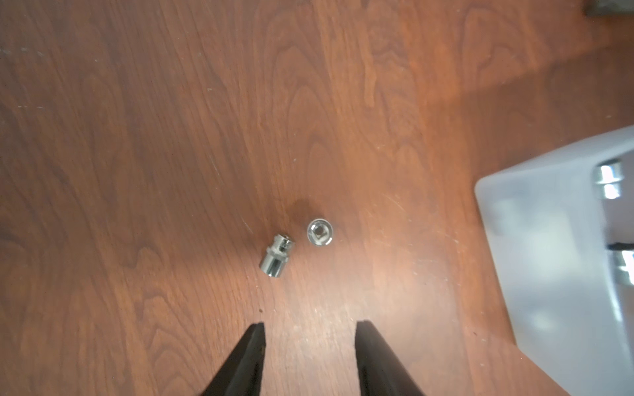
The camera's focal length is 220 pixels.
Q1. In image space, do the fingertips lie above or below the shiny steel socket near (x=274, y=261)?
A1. below

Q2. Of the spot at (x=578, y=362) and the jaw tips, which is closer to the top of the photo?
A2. the jaw tips

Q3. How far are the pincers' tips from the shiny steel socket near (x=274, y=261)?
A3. around 5.8 cm

